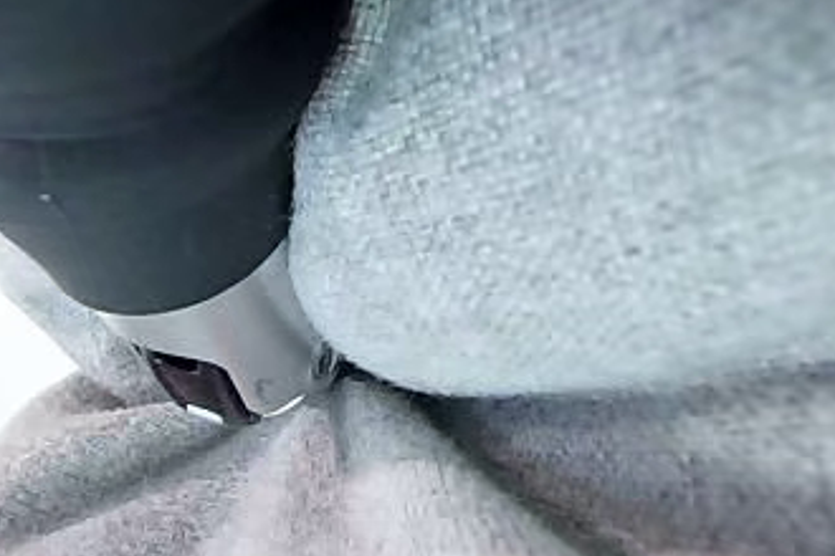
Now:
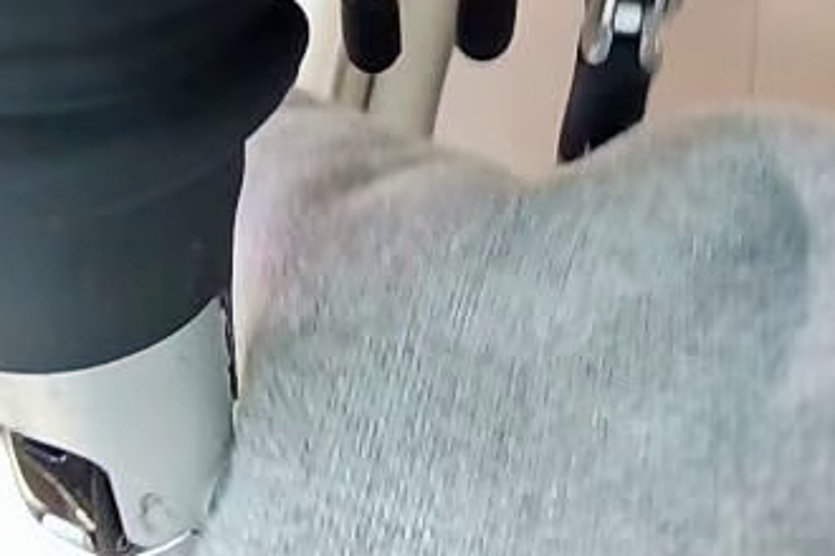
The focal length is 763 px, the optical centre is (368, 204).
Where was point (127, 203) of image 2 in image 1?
on the gripper
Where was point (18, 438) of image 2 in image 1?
on the gripper
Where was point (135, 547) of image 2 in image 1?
on the gripper
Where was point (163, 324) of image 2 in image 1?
on the gripper
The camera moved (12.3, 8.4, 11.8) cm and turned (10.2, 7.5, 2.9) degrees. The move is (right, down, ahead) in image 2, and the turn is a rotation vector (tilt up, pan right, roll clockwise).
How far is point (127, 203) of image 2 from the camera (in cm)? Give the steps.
Same point in image 1: it moves with the camera, so can't triangulate
Estimated depth ≈ 6.1 cm
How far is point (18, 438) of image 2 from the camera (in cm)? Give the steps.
Same point in image 1: it moves with the camera, so can't triangulate
Estimated depth ≈ 7.2 cm
